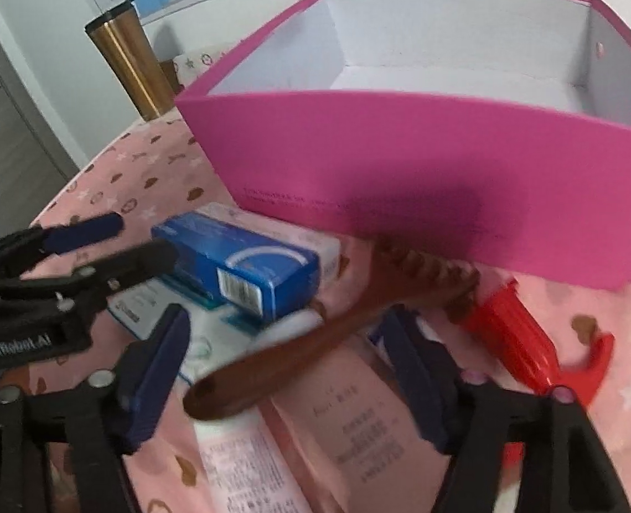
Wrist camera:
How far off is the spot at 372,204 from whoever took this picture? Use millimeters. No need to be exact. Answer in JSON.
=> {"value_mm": 183}
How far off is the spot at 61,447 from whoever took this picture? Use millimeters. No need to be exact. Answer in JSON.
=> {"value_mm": 159}
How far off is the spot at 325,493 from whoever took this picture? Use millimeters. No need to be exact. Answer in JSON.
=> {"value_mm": 129}
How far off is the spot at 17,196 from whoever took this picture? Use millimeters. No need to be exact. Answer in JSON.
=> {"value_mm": 966}
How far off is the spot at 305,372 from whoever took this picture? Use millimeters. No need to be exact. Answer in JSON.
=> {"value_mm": 141}
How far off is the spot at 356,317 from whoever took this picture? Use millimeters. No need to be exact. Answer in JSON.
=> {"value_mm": 152}
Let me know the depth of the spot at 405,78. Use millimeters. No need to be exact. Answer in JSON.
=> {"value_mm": 314}
